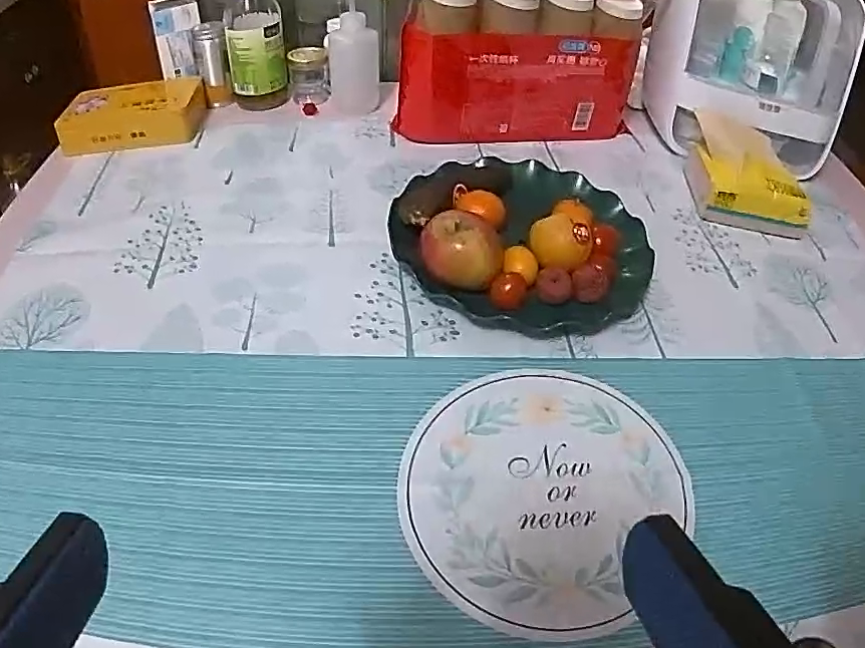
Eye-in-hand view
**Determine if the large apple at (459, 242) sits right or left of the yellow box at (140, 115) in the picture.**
right

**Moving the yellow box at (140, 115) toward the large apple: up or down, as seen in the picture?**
down

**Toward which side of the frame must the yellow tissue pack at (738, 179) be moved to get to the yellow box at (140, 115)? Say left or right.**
left

